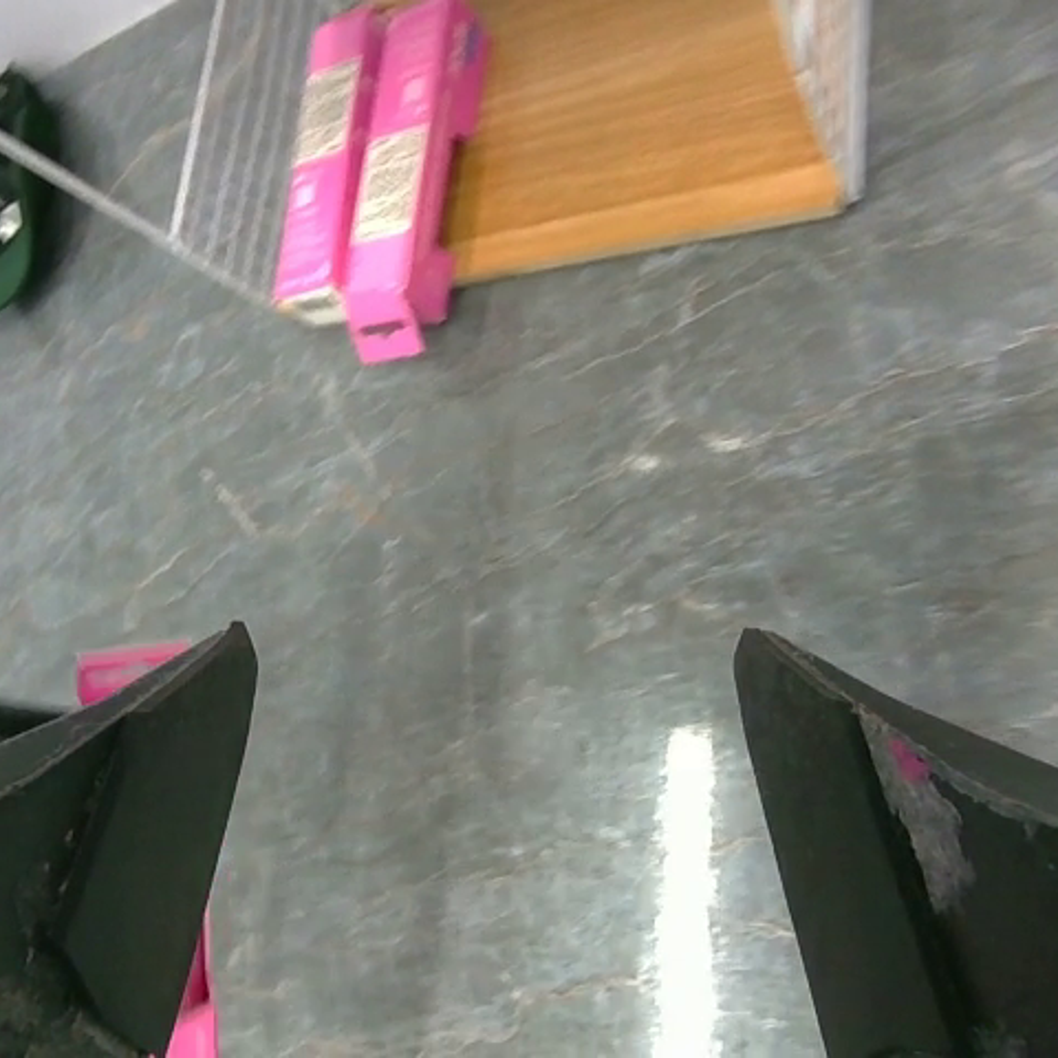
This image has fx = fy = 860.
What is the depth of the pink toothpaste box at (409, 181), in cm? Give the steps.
True size ≈ 4.1 cm
Endpoints: (363, 174), (446, 187)
Apparent size = √((446 - 363)² + (187 - 174)²) = 84 px
Depth = focal length × true size / apparent size = 860 × 4.1 / 84 = 42.0 cm
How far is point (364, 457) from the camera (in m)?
0.43
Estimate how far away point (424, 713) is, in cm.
37.9
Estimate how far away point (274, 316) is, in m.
0.49
